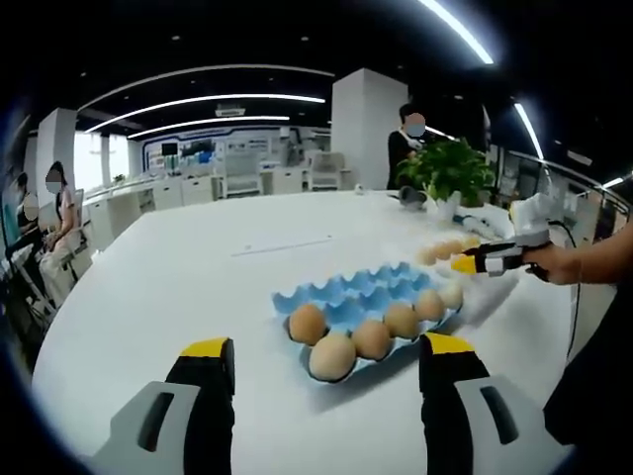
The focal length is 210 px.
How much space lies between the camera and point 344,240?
50.7 cm

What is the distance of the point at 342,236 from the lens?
538 mm

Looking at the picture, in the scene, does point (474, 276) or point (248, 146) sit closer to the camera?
point (474, 276)

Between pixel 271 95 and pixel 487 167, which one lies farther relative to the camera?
pixel 271 95

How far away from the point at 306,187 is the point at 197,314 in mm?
2665

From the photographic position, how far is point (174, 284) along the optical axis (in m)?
0.303

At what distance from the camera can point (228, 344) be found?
0.304 ft

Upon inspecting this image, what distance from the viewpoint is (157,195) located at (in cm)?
188.5

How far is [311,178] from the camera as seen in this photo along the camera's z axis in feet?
8.961

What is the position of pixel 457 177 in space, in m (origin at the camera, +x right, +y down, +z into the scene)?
(0.461, -0.217, 0.591)

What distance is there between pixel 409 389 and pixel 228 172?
8.347ft

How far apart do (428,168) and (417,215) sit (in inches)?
7.62

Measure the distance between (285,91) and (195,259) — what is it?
198.22 inches

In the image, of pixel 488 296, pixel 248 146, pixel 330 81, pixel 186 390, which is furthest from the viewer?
pixel 248 146

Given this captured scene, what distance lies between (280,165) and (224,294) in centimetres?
325.3

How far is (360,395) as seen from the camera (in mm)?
162

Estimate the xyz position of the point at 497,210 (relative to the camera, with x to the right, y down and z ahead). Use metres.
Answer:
(1.261, -0.222, 1.123)

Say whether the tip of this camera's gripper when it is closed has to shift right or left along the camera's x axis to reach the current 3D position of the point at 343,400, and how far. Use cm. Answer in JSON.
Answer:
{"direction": "right", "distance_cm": 2.2}

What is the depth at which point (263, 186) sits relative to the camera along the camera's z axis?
2.593 meters

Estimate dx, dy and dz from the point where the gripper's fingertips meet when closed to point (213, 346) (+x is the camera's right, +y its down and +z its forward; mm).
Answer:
(-53, 3, -39)

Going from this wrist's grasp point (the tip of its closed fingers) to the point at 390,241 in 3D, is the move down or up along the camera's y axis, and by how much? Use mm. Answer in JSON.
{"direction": "up", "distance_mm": 48}

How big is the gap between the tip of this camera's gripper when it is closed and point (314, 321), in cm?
8.5

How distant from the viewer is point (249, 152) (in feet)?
7.316

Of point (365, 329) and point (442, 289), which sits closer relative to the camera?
point (365, 329)

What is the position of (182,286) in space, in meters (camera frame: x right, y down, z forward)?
(-0.245, 0.080, 0.302)

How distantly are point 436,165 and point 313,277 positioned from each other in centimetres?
61.0

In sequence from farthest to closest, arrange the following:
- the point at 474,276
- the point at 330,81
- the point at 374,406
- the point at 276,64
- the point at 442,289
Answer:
the point at 330,81 > the point at 276,64 > the point at 474,276 > the point at 442,289 > the point at 374,406
